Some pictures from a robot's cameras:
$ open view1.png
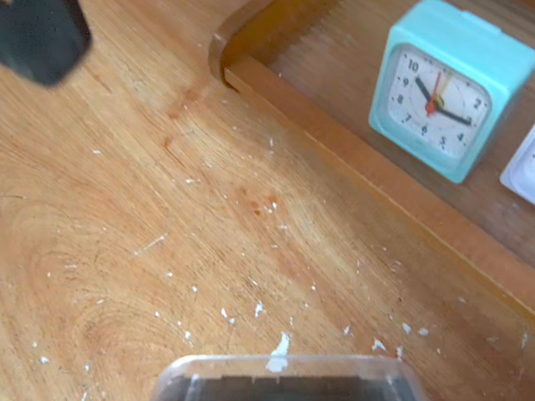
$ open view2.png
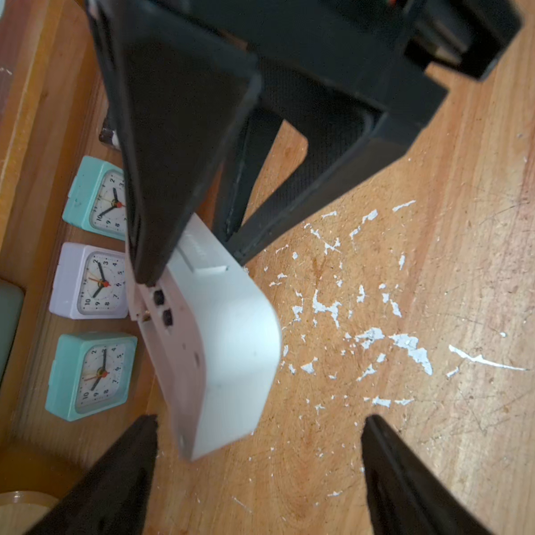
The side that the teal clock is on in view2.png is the left.
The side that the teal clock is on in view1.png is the right.
